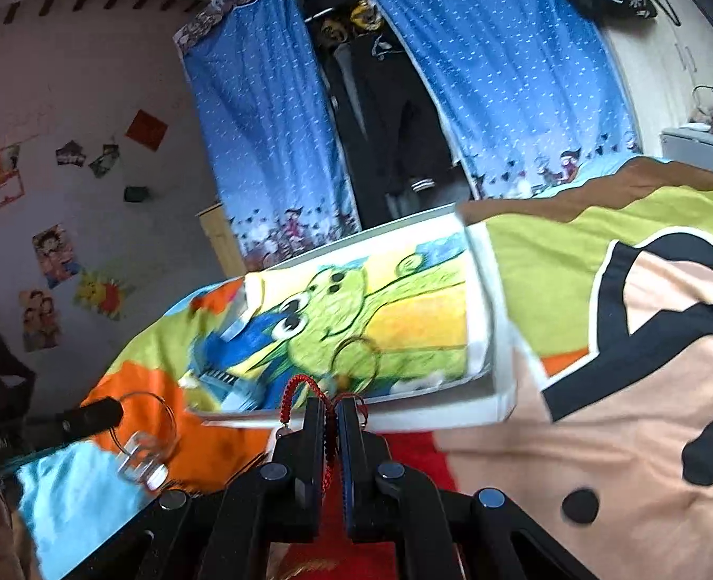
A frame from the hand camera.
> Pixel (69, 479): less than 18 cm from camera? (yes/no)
no
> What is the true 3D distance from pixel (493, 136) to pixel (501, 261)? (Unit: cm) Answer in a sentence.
I'd say 76.9 cm.
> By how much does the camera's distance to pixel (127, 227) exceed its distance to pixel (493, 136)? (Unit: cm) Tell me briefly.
By about 97.1 cm.
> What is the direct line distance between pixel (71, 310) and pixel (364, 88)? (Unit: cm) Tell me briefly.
200.9 cm or so.
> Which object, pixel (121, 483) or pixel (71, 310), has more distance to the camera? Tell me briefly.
Farther: pixel (71, 310)
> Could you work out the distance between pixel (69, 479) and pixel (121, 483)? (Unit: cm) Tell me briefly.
Approximately 14.2 cm.
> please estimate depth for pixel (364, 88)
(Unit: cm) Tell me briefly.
Roughly 97.5 cm from the viewpoint.
